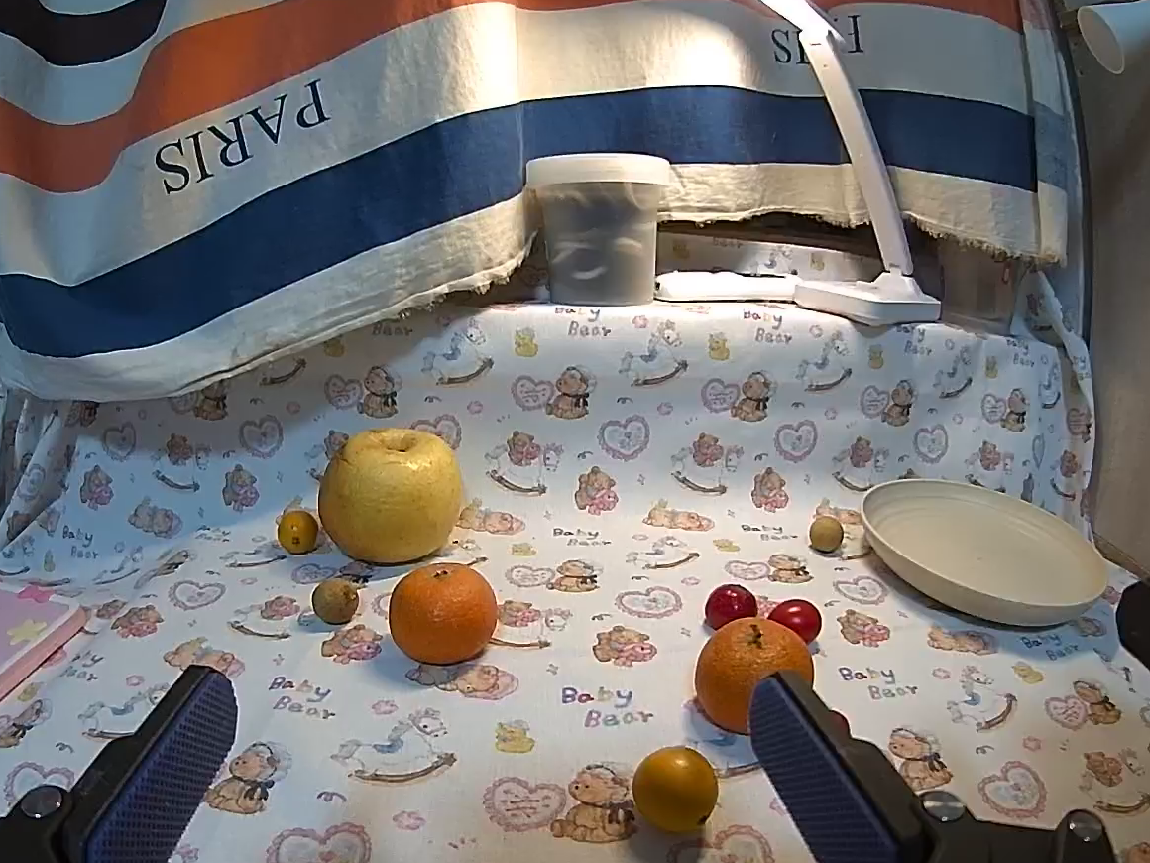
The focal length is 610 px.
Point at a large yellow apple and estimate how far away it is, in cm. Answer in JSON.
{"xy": [394, 488], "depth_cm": 34.3}
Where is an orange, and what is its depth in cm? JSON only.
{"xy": [747, 649], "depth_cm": 21.4}
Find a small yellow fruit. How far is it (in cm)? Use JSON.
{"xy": [675, 779], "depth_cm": 17.1}
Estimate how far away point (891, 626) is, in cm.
27.1
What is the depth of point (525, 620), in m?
0.309
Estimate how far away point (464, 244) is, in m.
0.359
